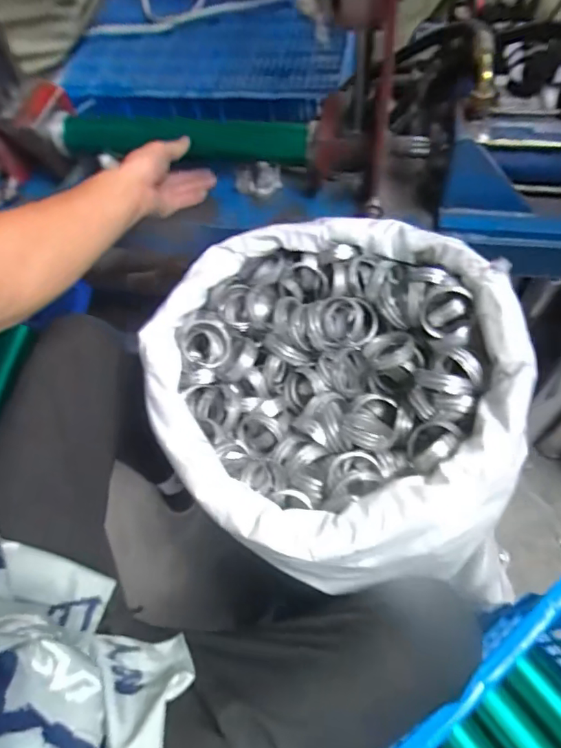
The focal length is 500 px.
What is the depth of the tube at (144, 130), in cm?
67.1
